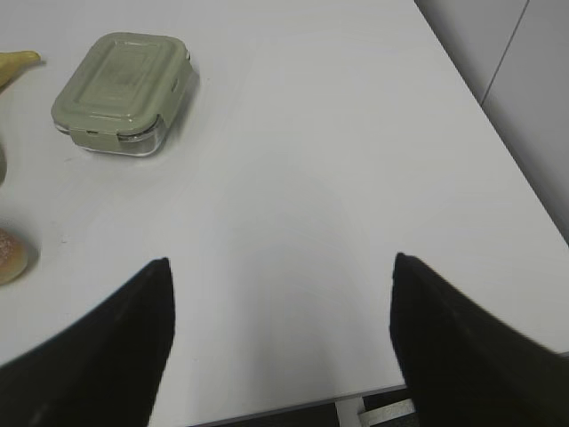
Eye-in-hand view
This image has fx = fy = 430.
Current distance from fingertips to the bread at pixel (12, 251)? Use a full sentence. The bread at pixel (12, 251) is located 30.3 cm from the end effector's fingertips.
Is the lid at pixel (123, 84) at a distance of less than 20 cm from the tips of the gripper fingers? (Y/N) N.
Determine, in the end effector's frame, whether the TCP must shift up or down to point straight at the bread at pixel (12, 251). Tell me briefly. It's down in the gripper's frame.
